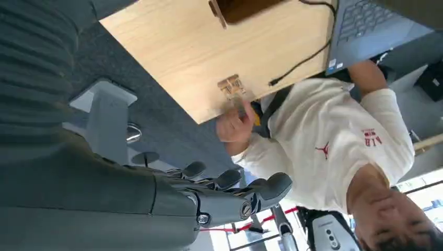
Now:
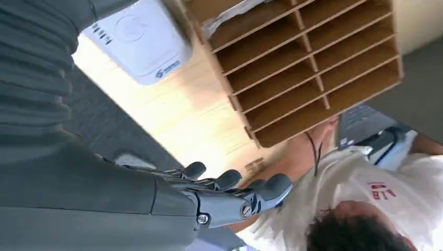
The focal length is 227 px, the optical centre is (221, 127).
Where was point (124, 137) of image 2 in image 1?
[100, 58]
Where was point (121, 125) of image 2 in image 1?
[95, 44]
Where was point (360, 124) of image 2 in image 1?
[354, 42]
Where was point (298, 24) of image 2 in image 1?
out of view
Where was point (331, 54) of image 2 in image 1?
out of view
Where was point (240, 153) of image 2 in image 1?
[215, 64]
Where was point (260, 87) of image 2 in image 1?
out of view
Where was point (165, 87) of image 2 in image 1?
out of view
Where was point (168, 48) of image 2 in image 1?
out of view
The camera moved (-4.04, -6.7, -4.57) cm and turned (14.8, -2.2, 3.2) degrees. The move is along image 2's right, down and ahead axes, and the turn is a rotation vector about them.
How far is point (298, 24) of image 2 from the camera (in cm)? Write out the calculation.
In image 1: out of view, so can't triangulate
Estimated depth ≈ 23.8 cm
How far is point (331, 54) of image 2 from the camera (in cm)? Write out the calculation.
In image 1: out of view, so can't triangulate
Estimated depth ≈ 26.9 cm
